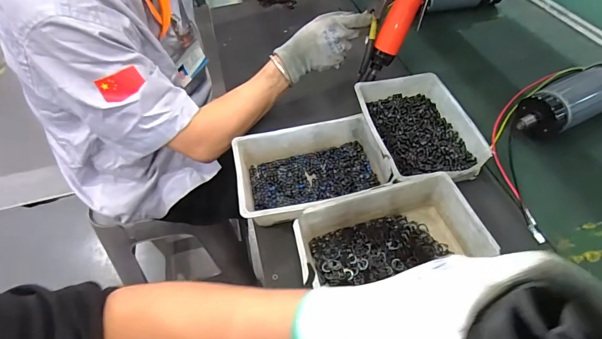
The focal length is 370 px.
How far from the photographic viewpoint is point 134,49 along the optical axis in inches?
20.70

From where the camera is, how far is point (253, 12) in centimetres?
96.1

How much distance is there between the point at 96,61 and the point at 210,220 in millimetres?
432

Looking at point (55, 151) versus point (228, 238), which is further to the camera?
point (228, 238)

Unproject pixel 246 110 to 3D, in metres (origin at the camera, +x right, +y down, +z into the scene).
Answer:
(-0.085, -0.092, 0.579)

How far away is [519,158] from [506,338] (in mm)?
497

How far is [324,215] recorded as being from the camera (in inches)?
17.91

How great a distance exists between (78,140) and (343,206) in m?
0.50

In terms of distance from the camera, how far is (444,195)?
0.47 m

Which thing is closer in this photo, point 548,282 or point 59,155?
point 548,282

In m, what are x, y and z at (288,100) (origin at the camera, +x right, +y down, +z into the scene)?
(-0.023, -0.126, 0.675)

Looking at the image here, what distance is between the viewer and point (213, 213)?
821 mm

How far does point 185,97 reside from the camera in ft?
1.83

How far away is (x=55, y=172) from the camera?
1671mm

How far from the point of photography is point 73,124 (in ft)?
2.06

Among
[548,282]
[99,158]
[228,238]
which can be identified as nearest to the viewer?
[548,282]

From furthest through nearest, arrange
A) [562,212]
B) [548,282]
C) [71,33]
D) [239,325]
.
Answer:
1. [562,212]
2. [71,33]
3. [239,325]
4. [548,282]

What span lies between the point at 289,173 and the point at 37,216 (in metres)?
1.54

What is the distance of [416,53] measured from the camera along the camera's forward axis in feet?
2.35

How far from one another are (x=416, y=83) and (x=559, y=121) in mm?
223

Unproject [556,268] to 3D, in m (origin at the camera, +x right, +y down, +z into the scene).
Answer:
(0.139, 0.054, 0.197)

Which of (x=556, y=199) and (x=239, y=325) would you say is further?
(x=556, y=199)

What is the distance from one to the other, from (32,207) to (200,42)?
1329 millimetres
